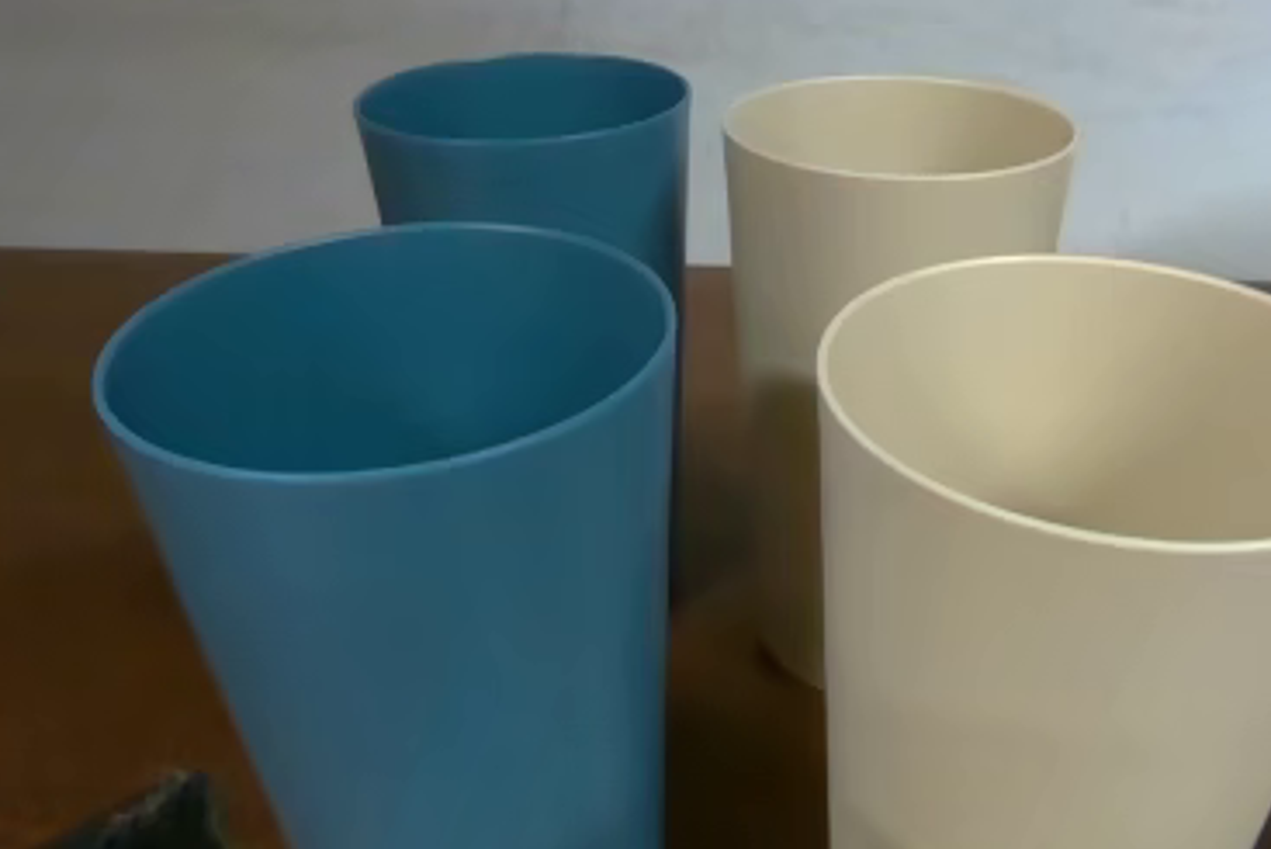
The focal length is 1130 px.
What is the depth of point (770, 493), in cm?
32.3
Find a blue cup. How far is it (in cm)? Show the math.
Position in the image: (593, 136)
Endpoints: (369, 165), (684, 180)
Apparent size = sqrt((684 - 369)**2 + (180 - 165)**2) = 315 px
Physical size ~ 7.9 cm
Depth = focal length * physical size / apparent size = 1130 * 7.9 / 315 = 28.3 cm
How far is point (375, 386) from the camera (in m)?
0.228
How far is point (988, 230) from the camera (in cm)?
25.8
